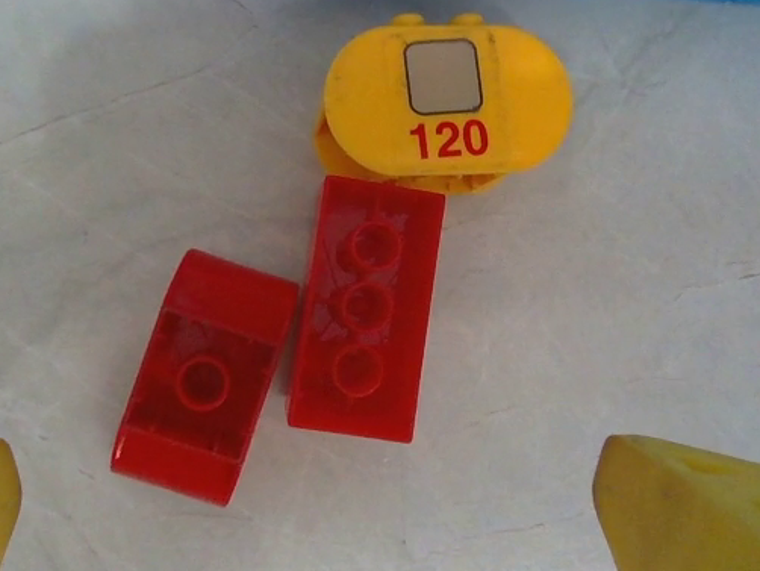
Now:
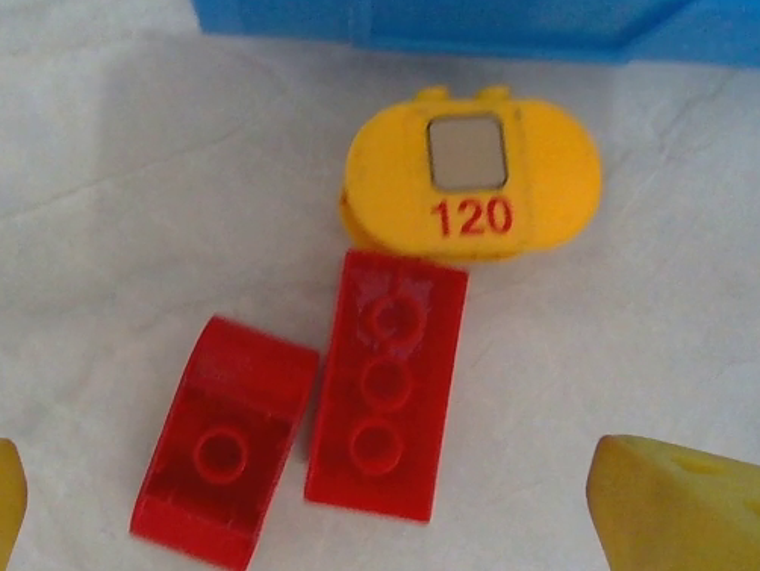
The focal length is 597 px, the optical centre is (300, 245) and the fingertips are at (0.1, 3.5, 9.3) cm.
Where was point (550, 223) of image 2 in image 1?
[523, 146]
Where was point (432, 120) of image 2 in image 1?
[409, 43]
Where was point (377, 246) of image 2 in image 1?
[356, 170]
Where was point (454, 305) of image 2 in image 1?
[432, 229]
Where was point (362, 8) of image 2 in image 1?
out of view
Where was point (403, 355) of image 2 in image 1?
[383, 280]
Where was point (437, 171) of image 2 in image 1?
[414, 94]
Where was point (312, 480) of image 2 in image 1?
[296, 405]
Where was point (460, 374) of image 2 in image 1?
[438, 301]
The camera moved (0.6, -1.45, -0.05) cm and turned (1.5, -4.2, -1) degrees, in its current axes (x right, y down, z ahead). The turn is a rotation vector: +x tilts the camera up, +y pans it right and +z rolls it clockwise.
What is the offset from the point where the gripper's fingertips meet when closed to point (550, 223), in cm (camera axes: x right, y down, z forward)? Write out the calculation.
In image 1: (523, 146)
Lens distortion: small
Without the rotation = (523, 146) rotated by (-1.5, 4.2, 1) degrees = (575, 164)
Parallax in y = 164 - 223 = -59 px
Pixels from centre = 164 - 245 = -81 px
Depth = (focal length × move down - pixels from centre × move ahead) / parallax = (597 × (-1.45) - (-81) × (-0.05)) / (-59) = (-865.65 - 4.05) / (-59) = -869.7 / (-59) = 14.7 cm
Right of the camera = (x - centre x) × depth / focal length = (550 - 300) × 14.7 / 597 = 6.2 cm
Down from the camera = (y - centre y) × depth / focal length = (223 - 245) × 14.7 / 597 = -0.5 cm
Offset = (right, down, depth) - fingertips = (6.2, -0.5, 14.7) - (0.1, 3.5, 9.3) = (6.1, -4.0, 5.4) cm
Between the fingers? no
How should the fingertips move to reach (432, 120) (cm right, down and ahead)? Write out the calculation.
In image 1: (409, 43)
Lens distortion: small
Without the rotation = (409, 43) rotated by (-1.5, 4.2, 1) degrees = (457, 59)
Parallax in y = 59 - 120 = -61 px
Pixels from centre = 59 - 245 = -186 px
Depth = (focal length × move down - pixels from centre × move ahead) / parallax = (597 × (-1.45) - (-186) × (-0.05)) / (-61) = (-865.65 - 9.3) / (-61) = -874.95 / (-61) = 14.3 cm
Right of the camera = (x - centre x) × depth / focal length = (432 - 300) × 14.3 / 597 = 3.2 cm
Down from the camera = (y - centre y) × depth / focal length = (120 - 245) × 14.3 / 597 = -3.0 cm
Offset = (right, down, depth) - fingertips = (3.2, -3.0, 14.3) - (0.1, 3.5, 9.3) = (3.1, -6.5, 5.0) cm
Between the fingers? no
